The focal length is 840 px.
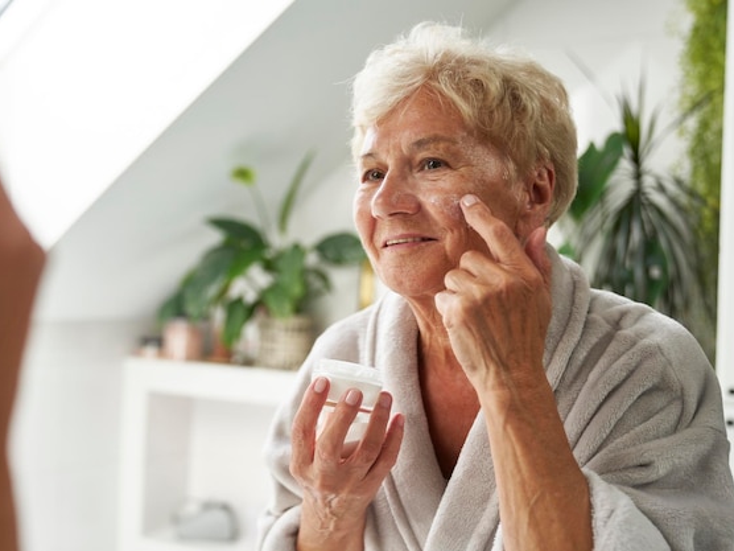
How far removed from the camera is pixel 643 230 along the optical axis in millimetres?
2280

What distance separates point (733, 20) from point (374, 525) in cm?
151

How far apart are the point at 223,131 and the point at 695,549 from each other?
173cm

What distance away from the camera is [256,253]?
100 inches

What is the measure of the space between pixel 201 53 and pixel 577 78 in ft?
3.81

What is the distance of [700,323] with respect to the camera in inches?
94.2

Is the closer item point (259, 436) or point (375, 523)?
point (375, 523)

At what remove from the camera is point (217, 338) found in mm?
2864

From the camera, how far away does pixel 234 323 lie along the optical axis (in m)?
2.61

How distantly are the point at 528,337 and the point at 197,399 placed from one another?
86.8 inches

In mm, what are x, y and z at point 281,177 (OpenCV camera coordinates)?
(-281, -323, 2763)

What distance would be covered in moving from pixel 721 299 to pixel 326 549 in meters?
1.25

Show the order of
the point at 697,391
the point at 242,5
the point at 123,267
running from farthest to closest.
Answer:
the point at 123,267
the point at 242,5
the point at 697,391

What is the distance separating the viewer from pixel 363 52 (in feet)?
8.13

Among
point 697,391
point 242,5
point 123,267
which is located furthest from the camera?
point 123,267

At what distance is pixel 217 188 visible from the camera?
261 cm

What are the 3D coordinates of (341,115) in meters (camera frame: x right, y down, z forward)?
(-0.08, -0.51, 2.69)

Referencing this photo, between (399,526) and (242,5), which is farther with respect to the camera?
(242,5)

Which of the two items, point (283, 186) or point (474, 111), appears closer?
point (474, 111)

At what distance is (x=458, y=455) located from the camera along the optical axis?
51.4 inches

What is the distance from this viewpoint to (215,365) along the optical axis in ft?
8.69

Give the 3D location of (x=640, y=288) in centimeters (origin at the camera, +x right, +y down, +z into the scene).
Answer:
(73, 4, 224)

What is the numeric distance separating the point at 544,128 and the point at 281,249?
1.54 metres
